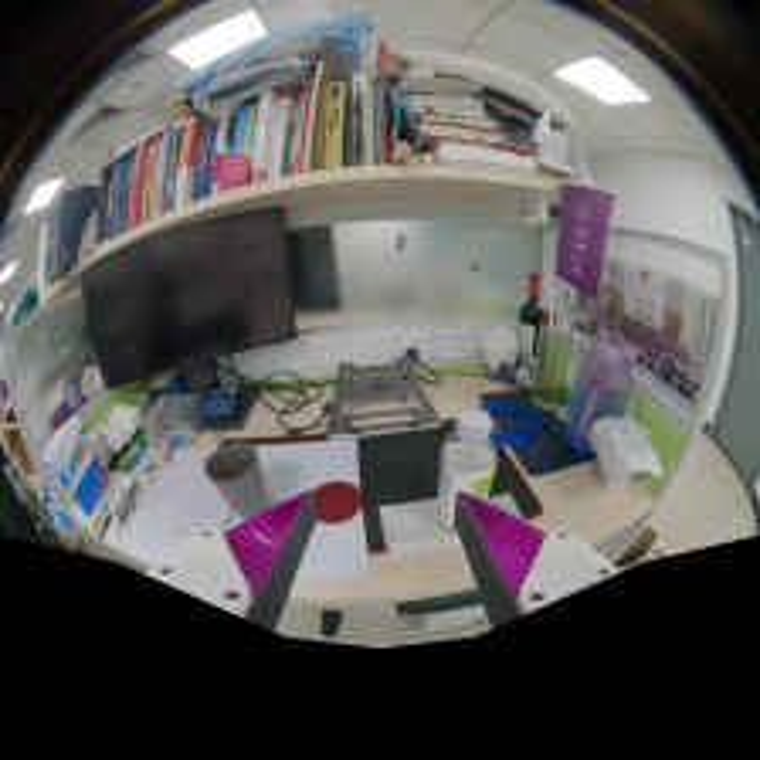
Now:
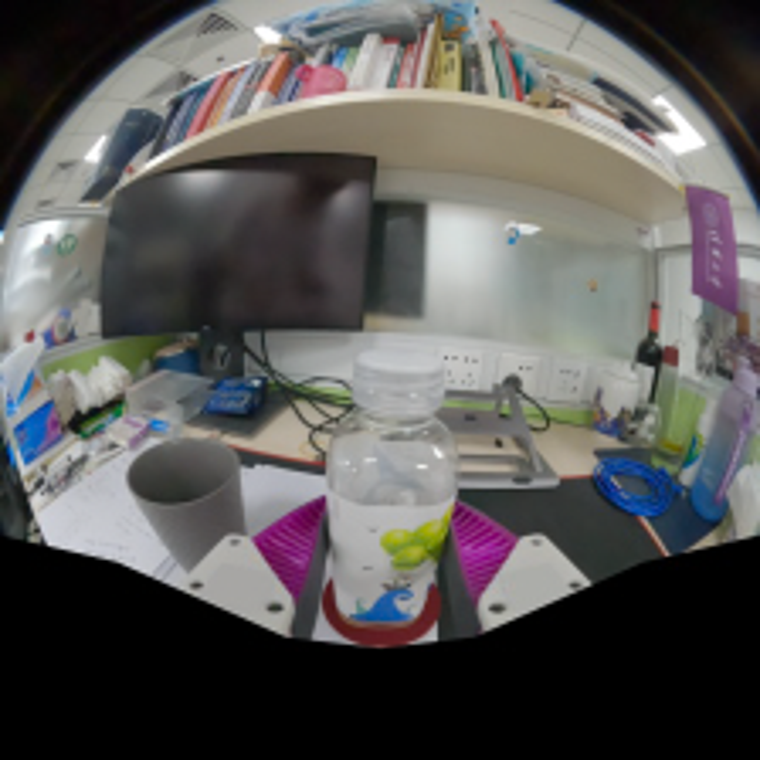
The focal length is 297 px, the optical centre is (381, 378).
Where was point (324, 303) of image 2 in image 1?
[266, 326]
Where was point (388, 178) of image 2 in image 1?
[296, 215]
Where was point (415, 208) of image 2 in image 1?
[323, 230]
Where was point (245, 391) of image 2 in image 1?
[228, 398]
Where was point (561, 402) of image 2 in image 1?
[454, 359]
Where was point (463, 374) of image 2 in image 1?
[374, 353]
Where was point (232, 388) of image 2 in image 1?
[217, 397]
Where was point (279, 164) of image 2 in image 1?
[210, 227]
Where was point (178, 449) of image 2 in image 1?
[220, 456]
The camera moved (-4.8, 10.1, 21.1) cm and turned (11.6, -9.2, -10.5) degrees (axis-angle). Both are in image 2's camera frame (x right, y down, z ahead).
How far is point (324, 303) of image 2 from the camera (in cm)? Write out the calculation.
Match in image 1: (266, 326)
Lens distortion: too large to triangulate
Estimated depth ≈ 47.1 cm
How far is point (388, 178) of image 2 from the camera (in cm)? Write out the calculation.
Match in image 1: (296, 215)
Lens distortion: too large to triangulate
Estimated depth ≈ 46.8 cm
